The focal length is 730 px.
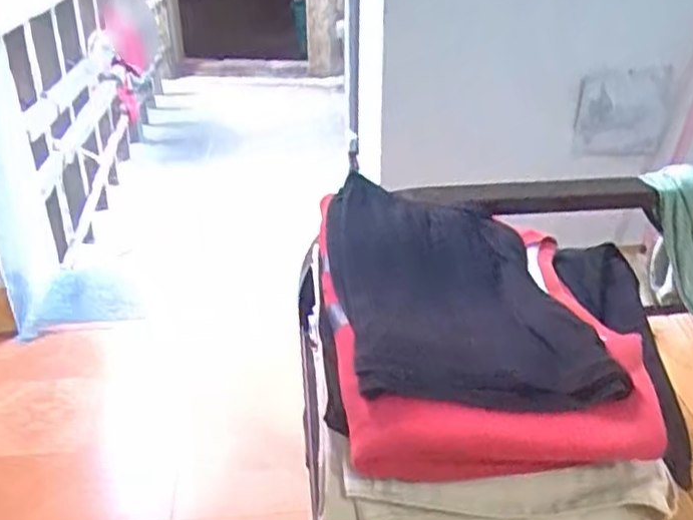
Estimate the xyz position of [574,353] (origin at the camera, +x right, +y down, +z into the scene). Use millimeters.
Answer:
(153, 63, 488)

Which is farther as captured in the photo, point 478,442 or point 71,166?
point 71,166

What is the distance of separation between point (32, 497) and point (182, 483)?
316mm

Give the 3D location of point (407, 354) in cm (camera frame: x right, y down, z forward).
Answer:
(4.0, 6.2, 47.8)

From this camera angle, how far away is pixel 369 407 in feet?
1.486

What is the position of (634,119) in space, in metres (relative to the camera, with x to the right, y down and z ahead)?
(0.536, -0.261, 1.357)

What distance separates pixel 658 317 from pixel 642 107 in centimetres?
65.1

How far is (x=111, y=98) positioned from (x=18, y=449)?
4.649 ft

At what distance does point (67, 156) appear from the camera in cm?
189.9

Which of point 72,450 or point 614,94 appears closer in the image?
point 72,450

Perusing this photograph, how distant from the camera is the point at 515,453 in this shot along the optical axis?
17.32 inches

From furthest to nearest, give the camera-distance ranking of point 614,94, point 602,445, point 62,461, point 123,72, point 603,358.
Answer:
point 123,72, point 614,94, point 62,461, point 603,358, point 602,445

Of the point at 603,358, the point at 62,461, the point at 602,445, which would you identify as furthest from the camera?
the point at 62,461

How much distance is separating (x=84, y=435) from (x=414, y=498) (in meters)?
0.860

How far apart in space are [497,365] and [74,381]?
3.370ft

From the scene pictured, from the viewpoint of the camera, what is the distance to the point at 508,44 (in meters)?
1.290

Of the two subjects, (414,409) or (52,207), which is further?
(52,207)

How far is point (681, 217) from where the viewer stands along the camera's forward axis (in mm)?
800

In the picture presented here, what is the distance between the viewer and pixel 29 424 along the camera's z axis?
4.021 feet

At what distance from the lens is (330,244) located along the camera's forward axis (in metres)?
0.649

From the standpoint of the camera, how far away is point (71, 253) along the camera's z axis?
6.857ft

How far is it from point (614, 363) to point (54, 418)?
102.1 centimetres

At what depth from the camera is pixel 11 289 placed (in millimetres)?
1437
